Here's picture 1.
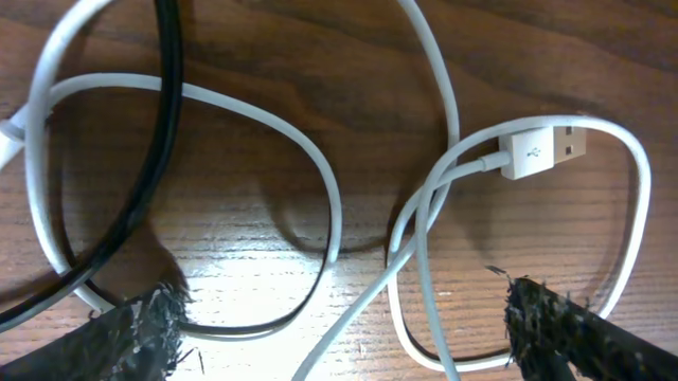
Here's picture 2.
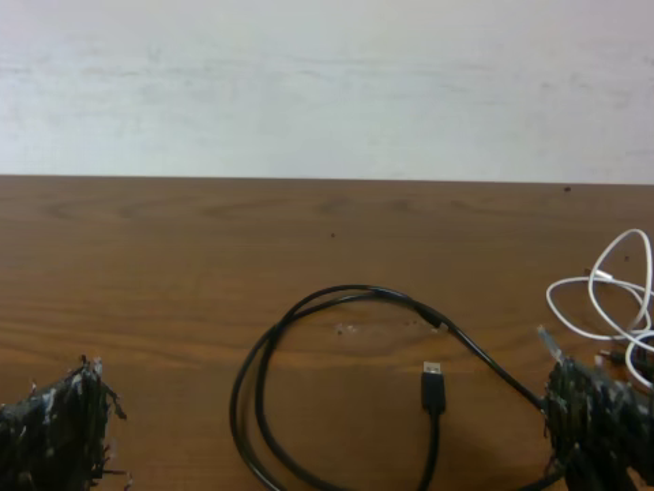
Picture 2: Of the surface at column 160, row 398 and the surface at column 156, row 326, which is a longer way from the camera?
the surface at column 156, row 326
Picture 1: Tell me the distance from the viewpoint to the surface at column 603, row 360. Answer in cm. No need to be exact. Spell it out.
six centimetres
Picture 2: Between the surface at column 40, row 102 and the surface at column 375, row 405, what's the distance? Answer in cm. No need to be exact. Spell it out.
fifty-five centimetres
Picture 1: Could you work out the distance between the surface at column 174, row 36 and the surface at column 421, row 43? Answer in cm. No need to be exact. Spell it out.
six centimetres
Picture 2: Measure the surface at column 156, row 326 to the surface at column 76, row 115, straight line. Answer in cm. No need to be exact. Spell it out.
thirty-six centimetres
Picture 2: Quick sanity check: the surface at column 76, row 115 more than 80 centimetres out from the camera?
no
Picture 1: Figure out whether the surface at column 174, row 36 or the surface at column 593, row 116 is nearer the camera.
the surface at column 174, row 36
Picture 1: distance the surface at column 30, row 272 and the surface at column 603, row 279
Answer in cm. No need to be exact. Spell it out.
eighteen centimetres
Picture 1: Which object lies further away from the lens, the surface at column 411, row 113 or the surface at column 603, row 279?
the surface at column 603, row 279
